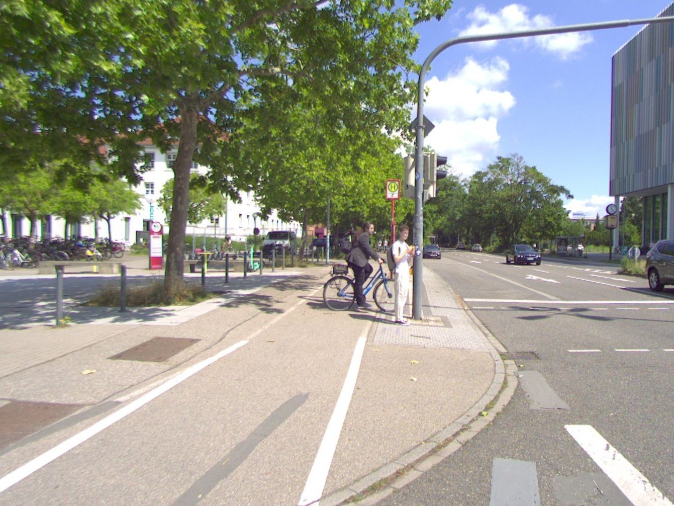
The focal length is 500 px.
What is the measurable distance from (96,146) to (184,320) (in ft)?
25.7

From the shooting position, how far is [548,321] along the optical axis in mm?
9686

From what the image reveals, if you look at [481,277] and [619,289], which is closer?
[619,289]

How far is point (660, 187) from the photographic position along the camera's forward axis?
59371mm

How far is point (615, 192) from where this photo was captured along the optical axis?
67.3m

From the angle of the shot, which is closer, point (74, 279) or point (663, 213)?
point (74, 279)

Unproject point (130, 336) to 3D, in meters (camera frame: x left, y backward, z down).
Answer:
(2.82, -7.24, 1.11)

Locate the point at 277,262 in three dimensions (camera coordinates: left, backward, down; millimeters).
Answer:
(2733, -23781, 409)

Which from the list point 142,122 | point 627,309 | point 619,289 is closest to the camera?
point 627,309

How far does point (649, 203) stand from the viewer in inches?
2631

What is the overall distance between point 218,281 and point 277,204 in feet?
33.1

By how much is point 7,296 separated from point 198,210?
1108 inches

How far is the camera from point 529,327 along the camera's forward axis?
901cm

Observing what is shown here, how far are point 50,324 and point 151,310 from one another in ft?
5.75

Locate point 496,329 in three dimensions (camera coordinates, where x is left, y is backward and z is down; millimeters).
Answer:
(-2970, -9029, 1359)

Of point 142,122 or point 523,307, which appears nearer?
point 523,307

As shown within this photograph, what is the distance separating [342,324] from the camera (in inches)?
346

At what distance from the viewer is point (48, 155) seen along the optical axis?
11412 millimetres

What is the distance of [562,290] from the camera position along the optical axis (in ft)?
51.2

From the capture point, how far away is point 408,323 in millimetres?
9120

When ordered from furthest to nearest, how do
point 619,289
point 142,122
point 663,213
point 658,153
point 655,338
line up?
1. point 663,213
2. point 658,153
3. point 619,289
4. point 142,122
5. point 655,338

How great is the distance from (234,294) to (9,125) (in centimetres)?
518

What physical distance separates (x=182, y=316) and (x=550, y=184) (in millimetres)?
76591
